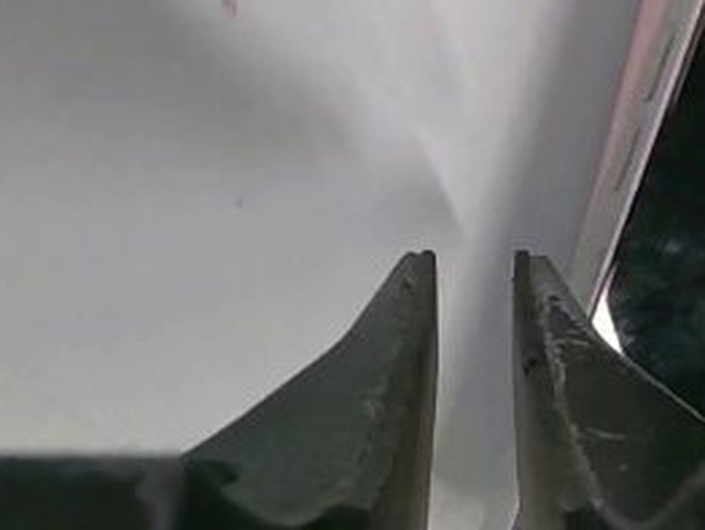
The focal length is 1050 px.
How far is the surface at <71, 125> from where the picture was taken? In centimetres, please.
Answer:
15.2 centimetres.
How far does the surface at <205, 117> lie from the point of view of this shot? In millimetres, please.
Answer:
154 millimetres.
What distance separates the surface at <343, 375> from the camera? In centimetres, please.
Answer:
10.0 centimetres.
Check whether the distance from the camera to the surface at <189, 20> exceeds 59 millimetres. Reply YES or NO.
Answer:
YES.
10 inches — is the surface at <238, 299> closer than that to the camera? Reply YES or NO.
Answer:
YES.
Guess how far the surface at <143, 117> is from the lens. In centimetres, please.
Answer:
15.3 centimetres.
